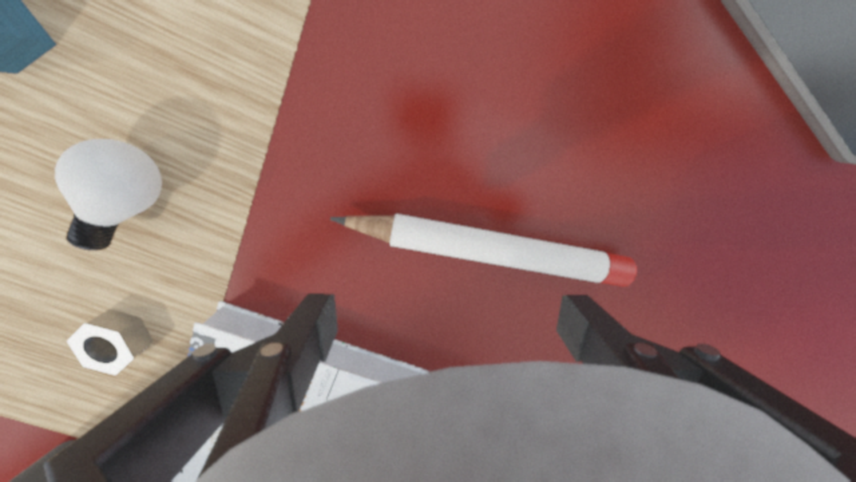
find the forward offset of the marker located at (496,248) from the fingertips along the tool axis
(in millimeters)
38 millimetres.
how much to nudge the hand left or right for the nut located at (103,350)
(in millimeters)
169 millimetres to the left.
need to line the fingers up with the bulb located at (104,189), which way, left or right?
Left.
